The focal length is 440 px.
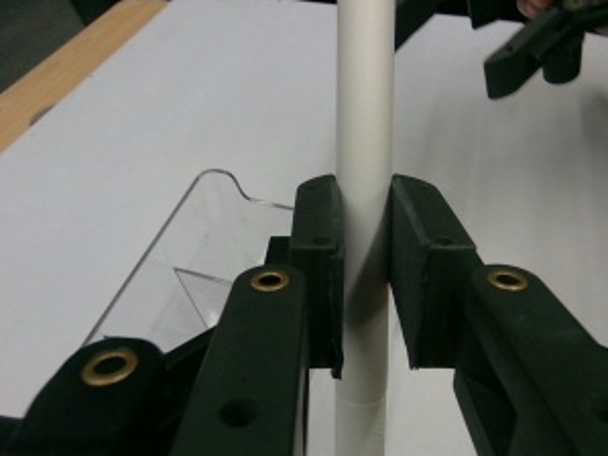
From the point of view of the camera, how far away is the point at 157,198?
0.344 meters

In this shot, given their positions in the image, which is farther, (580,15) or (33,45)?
(33,45)

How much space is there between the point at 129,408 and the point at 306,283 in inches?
1.26

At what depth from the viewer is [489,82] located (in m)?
0.196

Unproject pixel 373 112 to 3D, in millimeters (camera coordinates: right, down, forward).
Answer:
(14, -24, 90)

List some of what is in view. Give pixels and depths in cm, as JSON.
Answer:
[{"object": "holder", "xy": [198, 243], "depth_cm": 21.1}, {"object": "white pen", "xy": [365, 143], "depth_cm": 9.1}]

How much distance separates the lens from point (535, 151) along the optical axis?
1.114 ft

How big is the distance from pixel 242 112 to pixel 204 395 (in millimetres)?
372

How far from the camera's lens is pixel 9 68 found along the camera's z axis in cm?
174.4

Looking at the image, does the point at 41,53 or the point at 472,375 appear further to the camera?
the point at 41,53

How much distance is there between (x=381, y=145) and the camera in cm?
9.2

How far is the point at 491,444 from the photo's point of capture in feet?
0.218

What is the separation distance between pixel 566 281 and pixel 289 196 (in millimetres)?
196

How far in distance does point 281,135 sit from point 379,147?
0.970 feet

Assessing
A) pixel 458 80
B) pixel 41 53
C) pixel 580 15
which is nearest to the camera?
pixel 580 15

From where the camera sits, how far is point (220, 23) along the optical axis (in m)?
0.513

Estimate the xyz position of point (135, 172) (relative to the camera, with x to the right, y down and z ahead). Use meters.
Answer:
(-0.135, -0.045, 0.364)

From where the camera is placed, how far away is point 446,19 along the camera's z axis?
0.478 m
